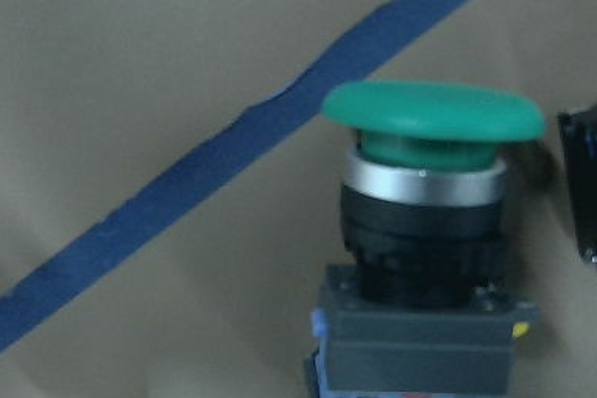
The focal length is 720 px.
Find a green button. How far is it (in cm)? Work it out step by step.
Pixel: (418, 125)
Opposite edges: (330, 117), (541, 134)
Size in the image = sqrt((541 - 330)^2 + (134 - 117)^2) = 212 px
Real size: about 3.5 cm
Distance = focal length * real size / size in the image = 720 * 3.5 / 212 = 11.9 cm
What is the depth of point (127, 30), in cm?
14.8
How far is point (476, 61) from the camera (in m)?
0.149
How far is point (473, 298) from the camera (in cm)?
13.1
